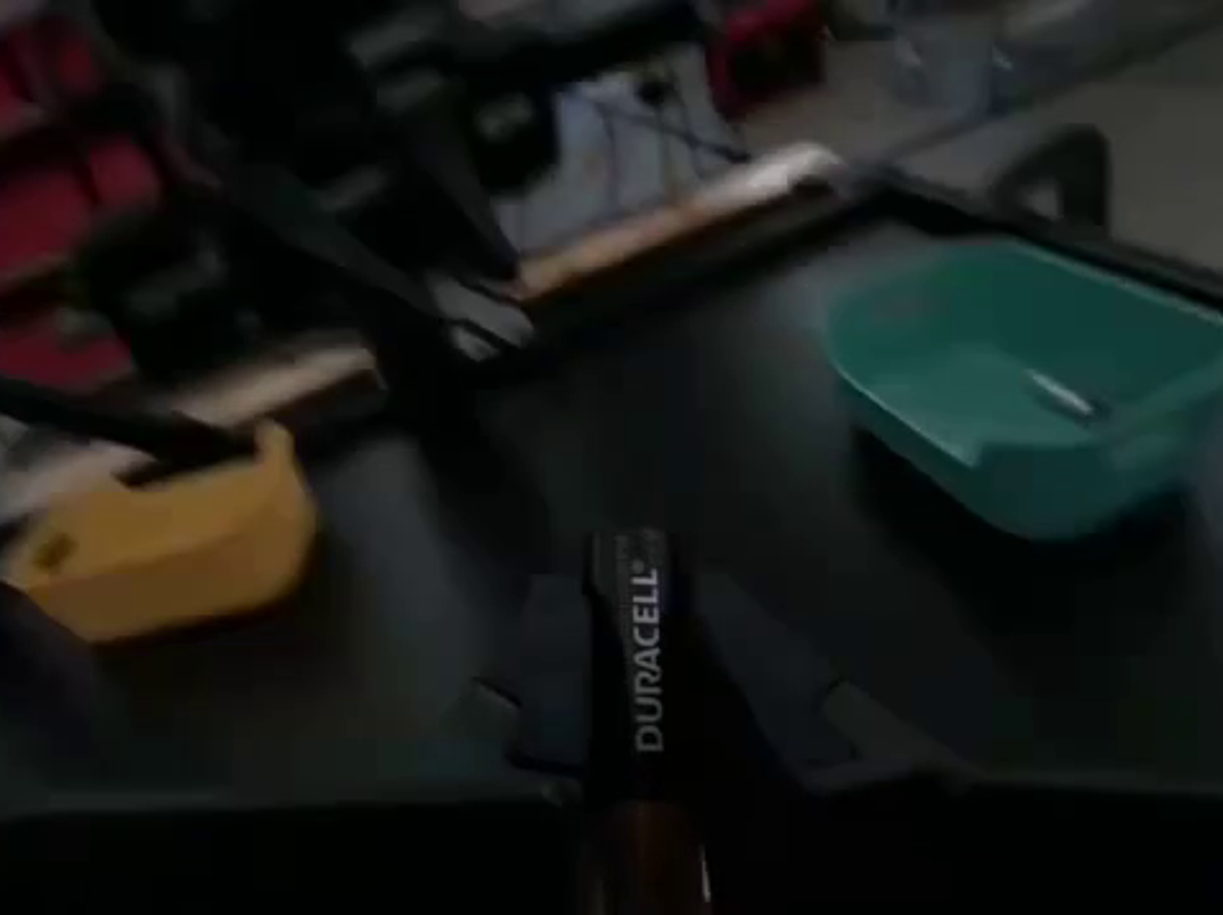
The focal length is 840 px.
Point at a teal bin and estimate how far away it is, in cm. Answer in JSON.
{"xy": [1039, 375], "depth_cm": 39.6}
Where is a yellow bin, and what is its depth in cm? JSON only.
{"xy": [167, 554], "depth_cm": 41.5}
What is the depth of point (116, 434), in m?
0.541
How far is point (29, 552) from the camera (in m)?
0.470
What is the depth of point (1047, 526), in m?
0.317
